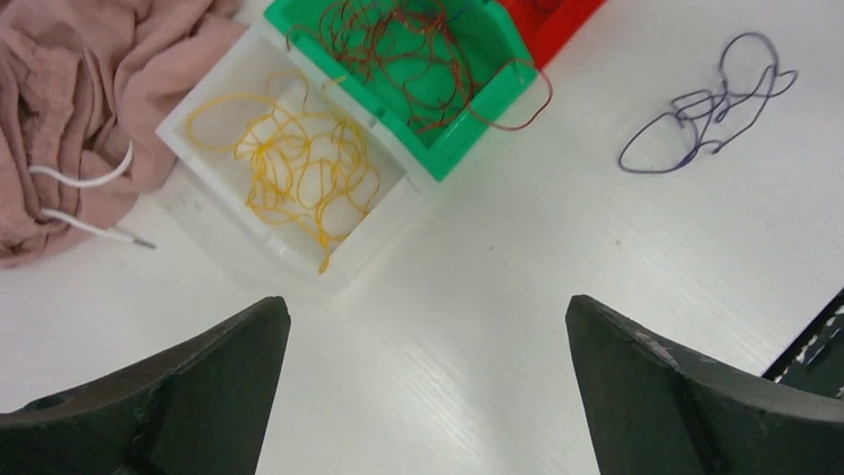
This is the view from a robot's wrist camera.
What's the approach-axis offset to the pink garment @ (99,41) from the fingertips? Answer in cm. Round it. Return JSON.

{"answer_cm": 30}

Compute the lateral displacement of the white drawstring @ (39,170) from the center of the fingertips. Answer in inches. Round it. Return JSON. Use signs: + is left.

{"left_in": 13}

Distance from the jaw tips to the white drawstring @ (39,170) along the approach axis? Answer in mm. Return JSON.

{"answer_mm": 219}

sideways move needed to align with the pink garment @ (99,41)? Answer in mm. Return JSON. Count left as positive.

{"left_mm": 273}

